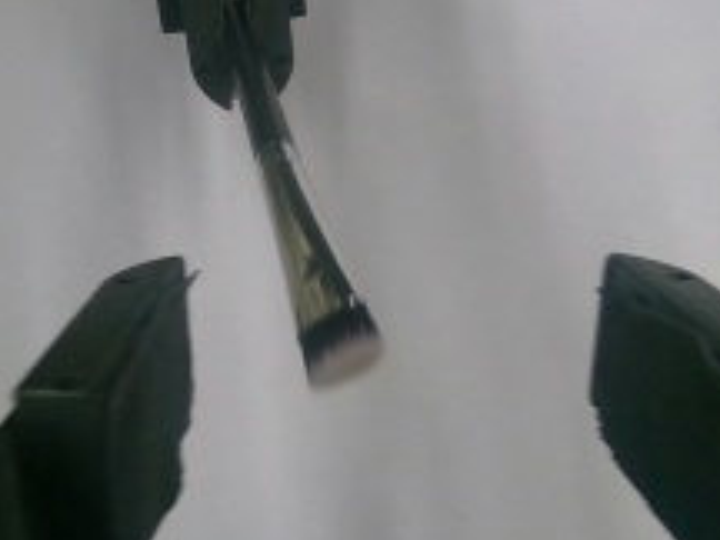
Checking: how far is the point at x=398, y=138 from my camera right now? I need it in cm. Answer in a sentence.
The depth is 23.0 cm.
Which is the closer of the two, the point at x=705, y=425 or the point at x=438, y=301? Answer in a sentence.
The closer one is the point at x=705, y=425.
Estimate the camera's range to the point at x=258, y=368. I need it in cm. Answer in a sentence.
It's roughly 21.0 cm from the lens.
